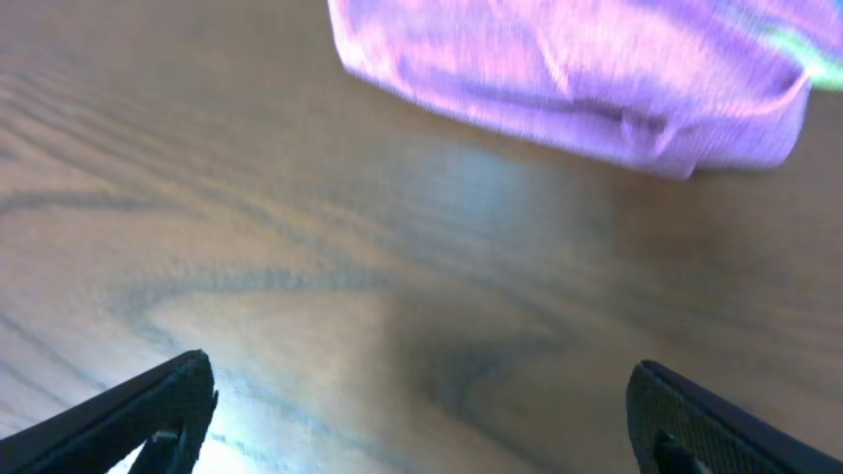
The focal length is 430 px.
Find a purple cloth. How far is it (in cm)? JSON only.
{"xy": [636, 83], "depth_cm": 18.0}
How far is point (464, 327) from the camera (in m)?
0.180
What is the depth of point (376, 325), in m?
0.180
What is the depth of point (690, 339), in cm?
18.0
